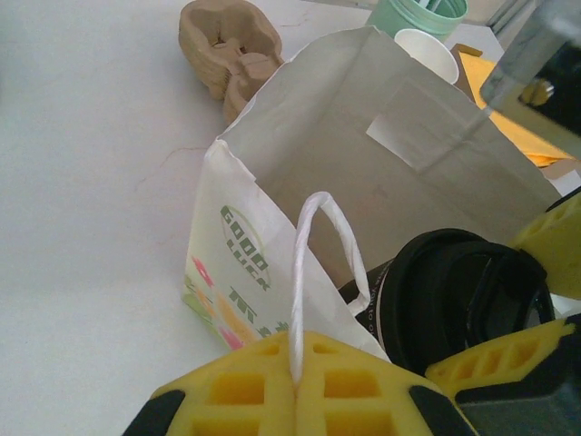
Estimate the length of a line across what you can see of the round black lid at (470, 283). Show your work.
Physical size ~ 7.9 cm
Opposite edges: (370, 326), (532, 257)
Size in the image = sqrt((532 - 370)**2 + (326 - 257)**2) = 176 px
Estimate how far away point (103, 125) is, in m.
0.393
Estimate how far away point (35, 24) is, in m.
0.419
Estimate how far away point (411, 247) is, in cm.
15.9
